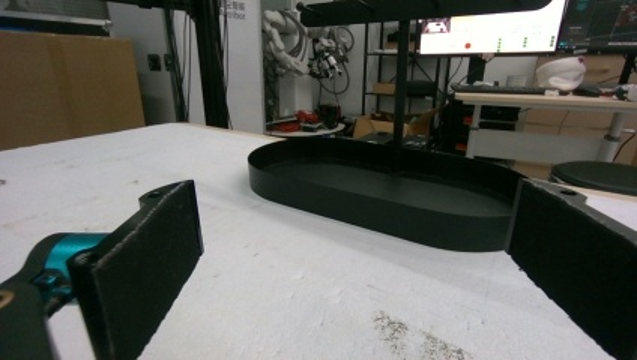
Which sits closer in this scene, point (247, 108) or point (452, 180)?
point (452, 180)

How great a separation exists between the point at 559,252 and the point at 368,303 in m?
0.131

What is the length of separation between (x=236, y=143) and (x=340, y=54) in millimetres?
3197

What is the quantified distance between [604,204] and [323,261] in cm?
29.0

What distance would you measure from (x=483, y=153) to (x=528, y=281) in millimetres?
1837

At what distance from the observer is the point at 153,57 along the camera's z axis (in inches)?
81.10

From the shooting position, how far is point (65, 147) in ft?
1.730

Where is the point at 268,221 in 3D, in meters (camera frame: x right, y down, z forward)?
(-0.044, 0.037, 0.289)

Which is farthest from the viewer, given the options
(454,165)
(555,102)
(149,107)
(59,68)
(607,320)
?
(149,107)

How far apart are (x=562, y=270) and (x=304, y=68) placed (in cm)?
327.2

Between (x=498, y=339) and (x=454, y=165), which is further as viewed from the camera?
(x=454, y=165)

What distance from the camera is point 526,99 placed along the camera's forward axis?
1328mm

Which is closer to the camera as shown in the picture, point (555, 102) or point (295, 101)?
point (555, 102)

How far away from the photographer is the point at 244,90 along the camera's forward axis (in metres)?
2.671

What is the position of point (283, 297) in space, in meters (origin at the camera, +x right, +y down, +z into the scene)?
(-0.021, 0.071, 0.196)

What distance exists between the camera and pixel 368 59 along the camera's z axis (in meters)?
3.613

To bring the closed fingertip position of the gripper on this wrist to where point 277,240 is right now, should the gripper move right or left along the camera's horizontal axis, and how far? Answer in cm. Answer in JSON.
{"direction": "left", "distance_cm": 4.1}

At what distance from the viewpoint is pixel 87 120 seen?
68.79 inches

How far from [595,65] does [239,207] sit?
202.6 cm

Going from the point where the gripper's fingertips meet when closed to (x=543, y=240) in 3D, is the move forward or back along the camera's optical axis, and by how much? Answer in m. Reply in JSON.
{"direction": "back", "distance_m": 0.031}

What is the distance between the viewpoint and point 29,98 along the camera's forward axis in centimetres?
153.1

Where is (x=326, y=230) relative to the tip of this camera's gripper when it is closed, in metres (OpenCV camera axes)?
(-0.002, 0.036, 0.161)

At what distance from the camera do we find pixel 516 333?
0.169 meters

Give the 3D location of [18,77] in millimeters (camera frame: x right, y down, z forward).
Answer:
(-1367, -469, 1484)

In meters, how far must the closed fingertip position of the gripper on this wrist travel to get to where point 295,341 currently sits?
0.095

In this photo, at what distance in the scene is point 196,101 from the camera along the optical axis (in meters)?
1.850

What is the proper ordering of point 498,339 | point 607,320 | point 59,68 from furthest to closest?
point 59,68
point 498,339
point 607,320
